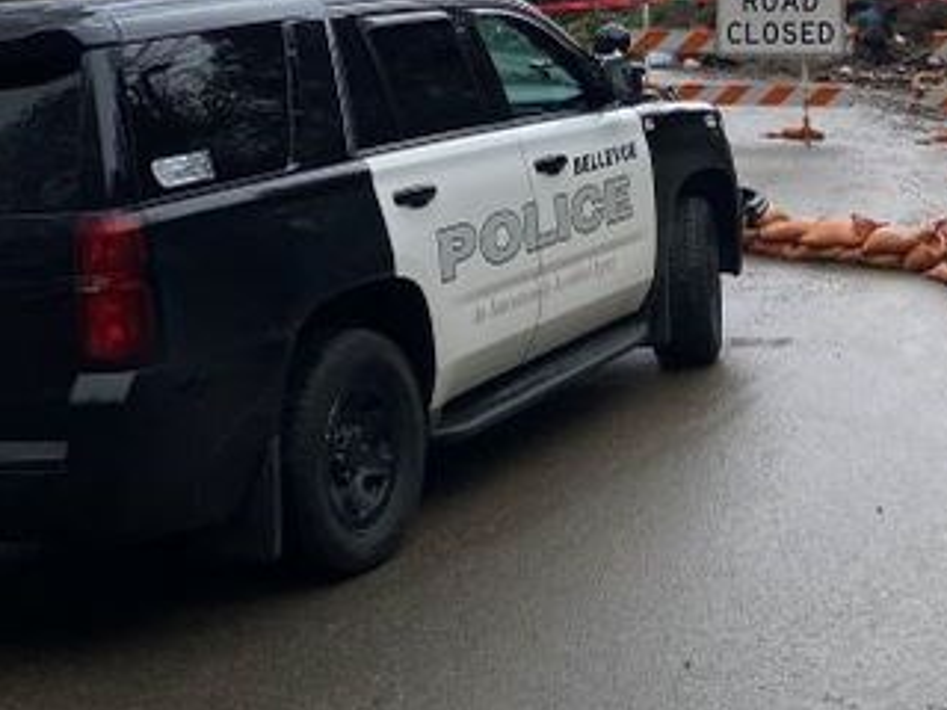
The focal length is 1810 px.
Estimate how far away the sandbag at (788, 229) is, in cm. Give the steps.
Endpoints: (756, 230), (811, 229)
Real size ≈ 34.3 cm
Apparent size = √((811 - 756)² + (230 - 229)²) = 55 px
Depth = focal length · real size / apparent size = 1810 · 34.3 / 55 = 1128.8 cm
